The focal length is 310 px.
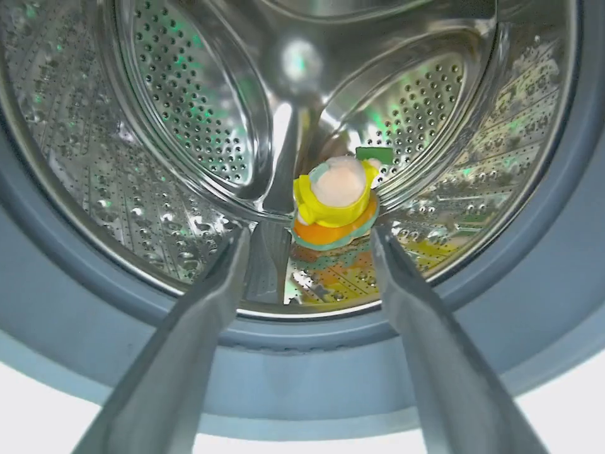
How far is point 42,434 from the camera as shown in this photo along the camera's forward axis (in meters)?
0.223

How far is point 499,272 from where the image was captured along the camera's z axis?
17.6 cm

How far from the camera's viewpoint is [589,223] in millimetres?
129

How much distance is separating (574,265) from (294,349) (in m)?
0.182

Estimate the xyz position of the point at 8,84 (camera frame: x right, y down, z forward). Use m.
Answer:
(-0.168, -0.081, 0.173)

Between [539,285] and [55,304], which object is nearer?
[539,285]

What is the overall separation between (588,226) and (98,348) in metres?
0.270

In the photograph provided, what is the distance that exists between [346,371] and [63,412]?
0.207 metres

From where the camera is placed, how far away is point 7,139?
17.9 cm

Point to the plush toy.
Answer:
(336, 202)

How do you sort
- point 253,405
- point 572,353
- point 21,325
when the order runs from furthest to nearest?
1. point 253,405
2. point 21,325
3. point 572,353

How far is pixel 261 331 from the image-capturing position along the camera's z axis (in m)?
0.241

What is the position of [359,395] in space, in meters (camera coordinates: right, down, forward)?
(0.036, 0.106, 0.195)

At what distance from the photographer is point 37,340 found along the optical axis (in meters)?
0.168

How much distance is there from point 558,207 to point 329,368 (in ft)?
0.555

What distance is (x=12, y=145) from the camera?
0.182 m

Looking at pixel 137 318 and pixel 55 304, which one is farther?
pixel 137 318

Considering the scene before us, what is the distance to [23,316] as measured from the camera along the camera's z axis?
167 mm
